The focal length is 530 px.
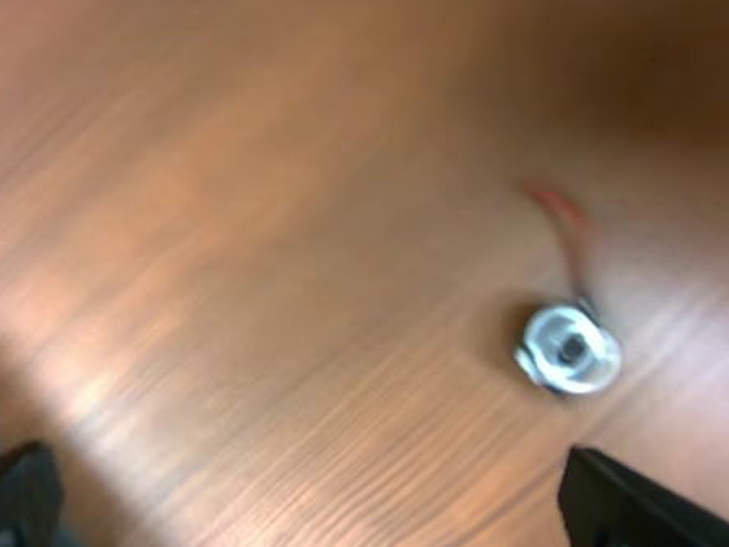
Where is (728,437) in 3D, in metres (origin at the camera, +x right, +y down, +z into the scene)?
(0.252, 0.114, 0.393)

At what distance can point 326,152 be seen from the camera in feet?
1.176

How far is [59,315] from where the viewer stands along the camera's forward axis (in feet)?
1.135

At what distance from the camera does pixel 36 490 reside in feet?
0.267

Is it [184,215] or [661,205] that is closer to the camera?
[184,215]

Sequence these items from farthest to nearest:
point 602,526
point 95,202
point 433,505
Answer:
point 433,505
point 95,202
point 602,526

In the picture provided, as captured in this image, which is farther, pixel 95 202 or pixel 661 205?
pixel 661 205

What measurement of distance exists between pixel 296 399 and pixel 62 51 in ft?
0.946

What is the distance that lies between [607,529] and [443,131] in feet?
1.025

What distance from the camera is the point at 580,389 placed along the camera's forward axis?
1.136 feet

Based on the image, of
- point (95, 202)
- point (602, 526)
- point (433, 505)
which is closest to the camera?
point (602, 526)

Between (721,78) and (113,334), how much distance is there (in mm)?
451

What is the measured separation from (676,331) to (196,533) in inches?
14.32

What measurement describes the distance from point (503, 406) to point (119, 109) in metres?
0.334

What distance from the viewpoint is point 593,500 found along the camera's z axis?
8.8cm

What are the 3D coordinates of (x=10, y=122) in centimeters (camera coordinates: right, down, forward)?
(-24.3, -10.4, 33.8)

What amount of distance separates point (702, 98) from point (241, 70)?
31.3 centimetres

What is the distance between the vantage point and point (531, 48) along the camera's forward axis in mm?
369

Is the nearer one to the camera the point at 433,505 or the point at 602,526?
the point at 602,526

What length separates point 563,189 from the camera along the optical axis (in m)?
0.375

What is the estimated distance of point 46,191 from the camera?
1.122 feet

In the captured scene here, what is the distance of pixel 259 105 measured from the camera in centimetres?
35.3

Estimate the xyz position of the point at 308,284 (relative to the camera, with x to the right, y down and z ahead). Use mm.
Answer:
(-39, 7, 361)
